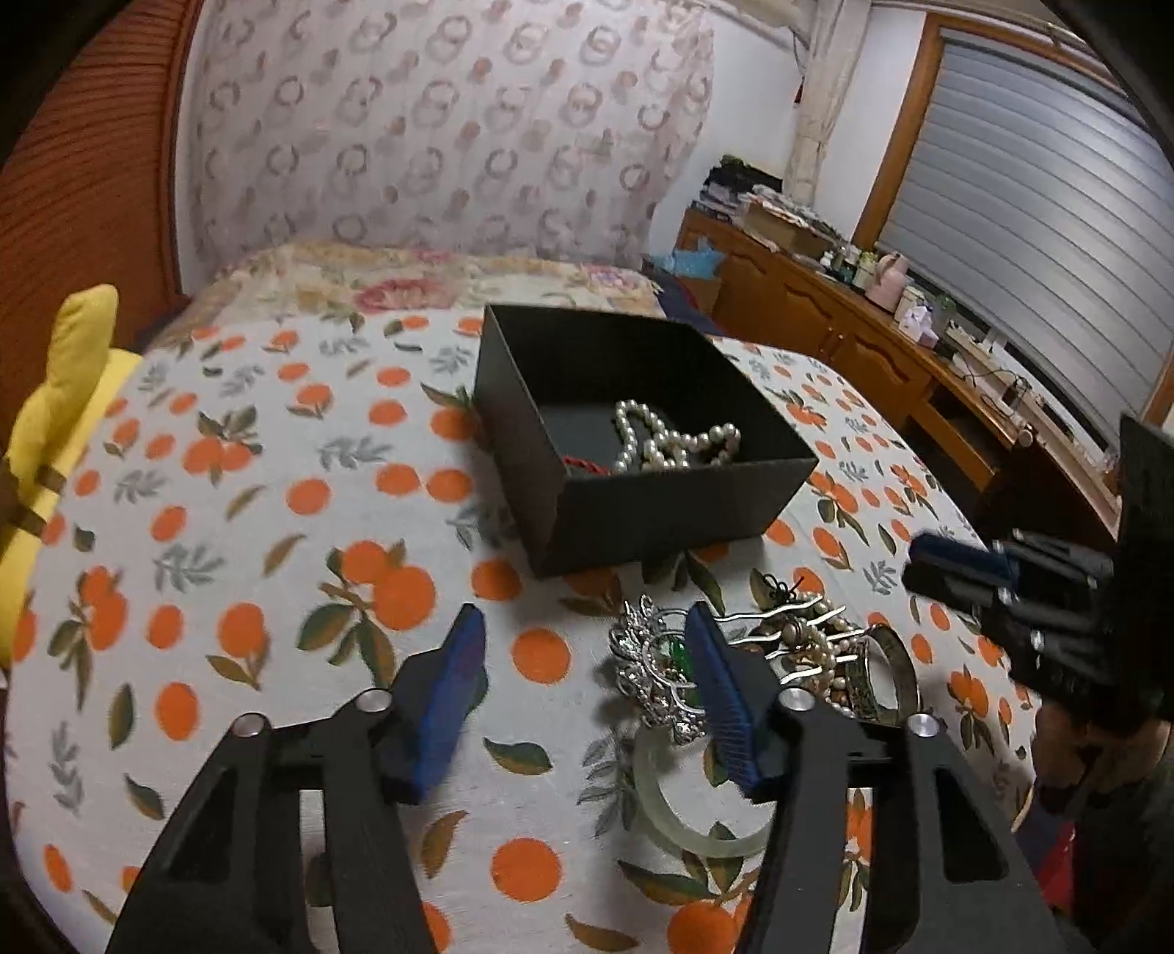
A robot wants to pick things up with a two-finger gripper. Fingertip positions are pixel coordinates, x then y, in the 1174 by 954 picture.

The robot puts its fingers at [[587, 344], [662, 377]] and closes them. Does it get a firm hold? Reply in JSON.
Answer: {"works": false, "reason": "off_balance"}

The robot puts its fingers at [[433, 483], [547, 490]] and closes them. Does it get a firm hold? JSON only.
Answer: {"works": false, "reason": "off_balance"}

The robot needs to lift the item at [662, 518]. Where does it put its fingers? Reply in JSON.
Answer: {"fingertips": [[451, 443], [569, 449]]}

